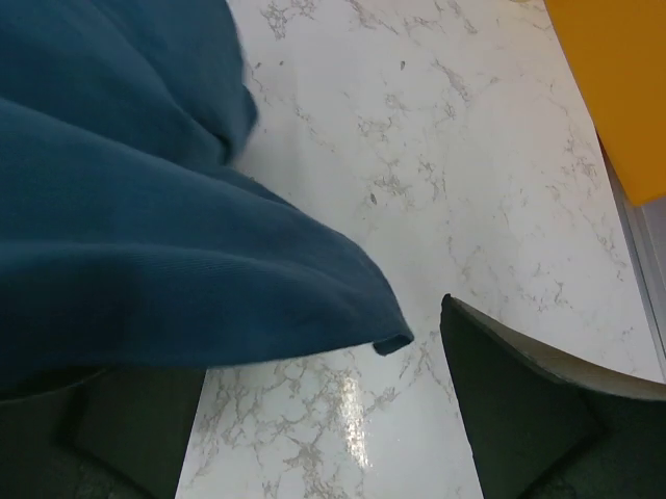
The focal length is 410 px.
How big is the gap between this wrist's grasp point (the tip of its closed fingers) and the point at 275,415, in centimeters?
26.2

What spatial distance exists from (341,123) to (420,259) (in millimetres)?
174

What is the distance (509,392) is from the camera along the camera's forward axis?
0.306ft

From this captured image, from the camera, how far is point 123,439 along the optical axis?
0.085 m

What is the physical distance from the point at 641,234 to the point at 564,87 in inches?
7.69

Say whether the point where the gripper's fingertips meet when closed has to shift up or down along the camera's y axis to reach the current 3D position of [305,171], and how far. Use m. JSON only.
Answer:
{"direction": "up", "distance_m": 0.105}

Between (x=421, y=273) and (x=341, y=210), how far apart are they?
105mm

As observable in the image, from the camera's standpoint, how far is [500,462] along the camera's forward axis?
0.326ft

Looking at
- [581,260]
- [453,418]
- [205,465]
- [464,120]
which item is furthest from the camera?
[464,120]

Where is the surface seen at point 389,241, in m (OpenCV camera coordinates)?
(0.061, -0.009, 0.422)

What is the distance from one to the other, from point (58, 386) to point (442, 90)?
487 millimetres

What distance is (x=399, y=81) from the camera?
0.472 metres

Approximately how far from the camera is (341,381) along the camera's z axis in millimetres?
383

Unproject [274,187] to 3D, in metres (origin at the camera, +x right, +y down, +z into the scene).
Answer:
(-0.059, -0.066, 0.426)

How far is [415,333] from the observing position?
15.75 inches

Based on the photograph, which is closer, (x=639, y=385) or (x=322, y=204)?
(x=639, y=385)

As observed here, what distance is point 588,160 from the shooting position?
466 mm

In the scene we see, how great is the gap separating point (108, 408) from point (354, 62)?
0.473 meters

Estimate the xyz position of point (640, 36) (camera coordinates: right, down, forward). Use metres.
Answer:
(0.323, -0.223, 0.421)

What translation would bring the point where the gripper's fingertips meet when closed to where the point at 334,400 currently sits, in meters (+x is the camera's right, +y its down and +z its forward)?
(0.005, 0.120, 0.229)

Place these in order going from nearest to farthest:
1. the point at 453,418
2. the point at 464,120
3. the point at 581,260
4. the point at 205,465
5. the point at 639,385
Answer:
1. the point at 639,385
2. the point at 205,465
3. the point at 453,418
4. the point at 581,260
5. the point at 464,120

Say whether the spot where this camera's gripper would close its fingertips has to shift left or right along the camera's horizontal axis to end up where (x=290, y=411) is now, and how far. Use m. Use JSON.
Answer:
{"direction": "left", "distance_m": 0.035}

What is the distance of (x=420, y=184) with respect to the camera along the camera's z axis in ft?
1.447

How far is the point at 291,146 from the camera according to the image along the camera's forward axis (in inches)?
17.33

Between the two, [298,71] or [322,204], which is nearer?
[322,204]

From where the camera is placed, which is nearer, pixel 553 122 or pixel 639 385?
pixel 639 385
